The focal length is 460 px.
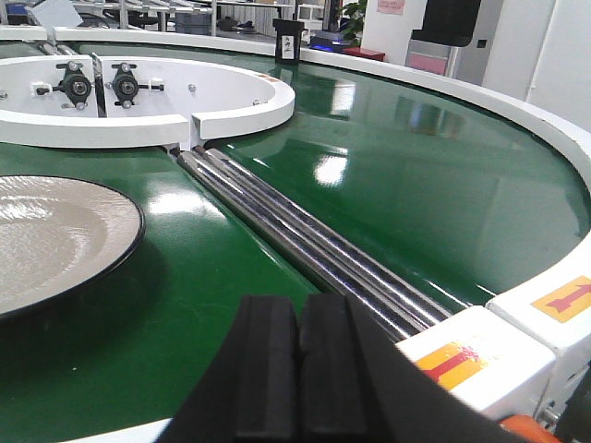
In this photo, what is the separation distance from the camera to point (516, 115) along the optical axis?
101.2cm

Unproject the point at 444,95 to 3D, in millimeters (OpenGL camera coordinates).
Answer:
(397, 296, -1213)

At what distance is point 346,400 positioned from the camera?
7.9 cm

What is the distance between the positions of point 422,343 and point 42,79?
1003mm

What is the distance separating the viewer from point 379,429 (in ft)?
0.223

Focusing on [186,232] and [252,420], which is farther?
[186,232]

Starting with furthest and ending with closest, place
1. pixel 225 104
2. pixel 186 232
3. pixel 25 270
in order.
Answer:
pixel 225 104 > pixel 186 232 > pixel 25 270

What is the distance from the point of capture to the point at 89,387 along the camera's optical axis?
28.2cm

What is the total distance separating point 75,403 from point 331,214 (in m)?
0.331

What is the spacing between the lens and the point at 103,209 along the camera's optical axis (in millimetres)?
400

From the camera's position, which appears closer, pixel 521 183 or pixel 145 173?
pixel 145 173

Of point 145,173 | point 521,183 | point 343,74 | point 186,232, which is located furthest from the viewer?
point 343,74

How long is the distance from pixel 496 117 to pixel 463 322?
86.5 centimetres

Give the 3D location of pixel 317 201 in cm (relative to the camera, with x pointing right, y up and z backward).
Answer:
(2.8, 0.7, -56.0)

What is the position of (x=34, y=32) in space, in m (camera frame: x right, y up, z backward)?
(-0.791, 0.532, -1.397)

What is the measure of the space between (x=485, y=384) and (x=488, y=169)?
527mm

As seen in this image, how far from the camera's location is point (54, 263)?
14.30 inches

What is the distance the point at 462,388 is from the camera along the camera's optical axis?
0.869 ft

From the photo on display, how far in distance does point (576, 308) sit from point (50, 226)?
41.6cm

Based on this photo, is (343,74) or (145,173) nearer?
(145,173)

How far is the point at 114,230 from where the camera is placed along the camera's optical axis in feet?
1.214

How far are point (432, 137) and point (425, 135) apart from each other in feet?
0.051

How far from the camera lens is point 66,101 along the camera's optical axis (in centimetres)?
103.3
